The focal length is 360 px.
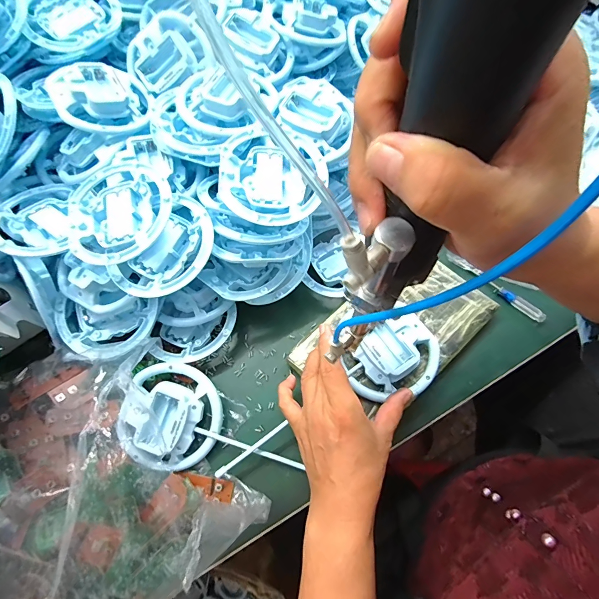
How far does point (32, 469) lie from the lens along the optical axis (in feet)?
1.019

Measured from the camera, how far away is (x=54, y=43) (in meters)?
0.379

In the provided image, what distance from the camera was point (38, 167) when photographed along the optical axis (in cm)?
40.4

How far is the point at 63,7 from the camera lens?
0.403 m

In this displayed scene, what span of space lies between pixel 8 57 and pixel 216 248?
1.049 ft

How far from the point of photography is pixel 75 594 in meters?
0.301

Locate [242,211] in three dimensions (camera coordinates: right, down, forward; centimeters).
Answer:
(-5.2, -8.0, 32.3)

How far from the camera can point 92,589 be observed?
306 mm

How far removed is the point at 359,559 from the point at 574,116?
29.5 centimetres

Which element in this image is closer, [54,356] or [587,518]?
[587,518]

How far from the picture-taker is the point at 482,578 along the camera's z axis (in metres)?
0.206

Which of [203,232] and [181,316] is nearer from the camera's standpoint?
[203,232]

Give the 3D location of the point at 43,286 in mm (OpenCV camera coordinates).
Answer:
(-256, -13, 357)

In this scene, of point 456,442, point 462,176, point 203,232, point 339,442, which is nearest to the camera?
point 462,176

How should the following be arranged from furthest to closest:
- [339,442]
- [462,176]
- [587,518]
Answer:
[339,442], [587,518], [462,176]

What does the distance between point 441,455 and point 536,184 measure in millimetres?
1094

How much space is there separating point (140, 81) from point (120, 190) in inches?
6.08

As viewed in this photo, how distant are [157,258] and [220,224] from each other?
0.221 ft

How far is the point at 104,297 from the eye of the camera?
360mm

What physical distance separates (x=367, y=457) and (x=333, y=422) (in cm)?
3.7

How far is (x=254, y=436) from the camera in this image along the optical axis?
366 mm

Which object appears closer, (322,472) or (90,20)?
(322,472)

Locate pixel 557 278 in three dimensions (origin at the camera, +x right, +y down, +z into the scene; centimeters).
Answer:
(11.4, -0.9, 15.8)
